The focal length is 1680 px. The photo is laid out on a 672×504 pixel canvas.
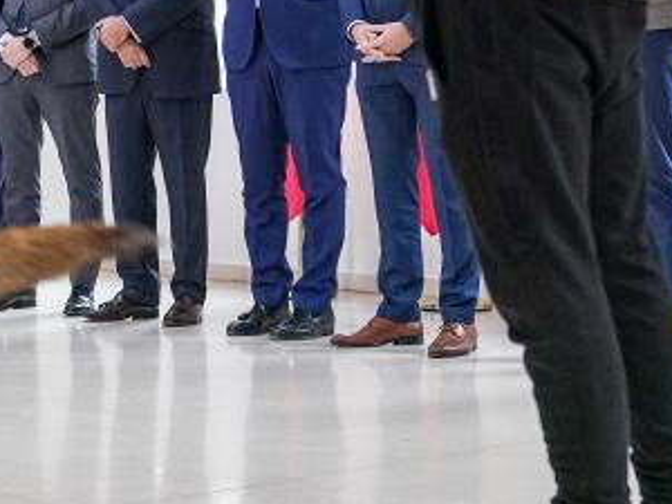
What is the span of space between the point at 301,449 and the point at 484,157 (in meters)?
1.61

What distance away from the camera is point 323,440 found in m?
3.54

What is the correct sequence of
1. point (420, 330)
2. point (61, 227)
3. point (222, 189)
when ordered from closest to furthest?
point (61, 227), point (420, 330), point (222, 189)

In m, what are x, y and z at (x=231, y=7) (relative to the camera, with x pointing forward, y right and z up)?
(5.65, -0.35, 0.83)

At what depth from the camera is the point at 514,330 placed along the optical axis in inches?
78.6

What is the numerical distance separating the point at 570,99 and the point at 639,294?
30 centimetres

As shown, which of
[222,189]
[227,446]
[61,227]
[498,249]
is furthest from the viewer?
[222,189]

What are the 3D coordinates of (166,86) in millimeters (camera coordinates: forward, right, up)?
(5765, -583, 572)

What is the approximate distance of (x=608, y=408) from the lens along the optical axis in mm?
1946

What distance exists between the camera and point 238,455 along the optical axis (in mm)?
3349

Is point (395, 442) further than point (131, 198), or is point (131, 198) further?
point (131, 198)

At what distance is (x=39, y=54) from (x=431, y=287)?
6.29 feet

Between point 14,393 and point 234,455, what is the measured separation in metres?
1.04

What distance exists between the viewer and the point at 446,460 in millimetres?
3332

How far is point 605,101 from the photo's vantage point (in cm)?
206

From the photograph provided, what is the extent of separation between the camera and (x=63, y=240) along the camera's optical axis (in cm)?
158

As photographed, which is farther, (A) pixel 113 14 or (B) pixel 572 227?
(A) pixel 113 14

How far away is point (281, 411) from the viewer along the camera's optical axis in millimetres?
3911

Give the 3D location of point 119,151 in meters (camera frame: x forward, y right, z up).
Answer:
(5.95, -0.77, 0.36)

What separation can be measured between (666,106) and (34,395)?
1943 mm

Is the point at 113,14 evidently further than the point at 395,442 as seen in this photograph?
Yes

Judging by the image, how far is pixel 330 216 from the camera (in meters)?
5.55

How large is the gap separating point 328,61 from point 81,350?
124cm
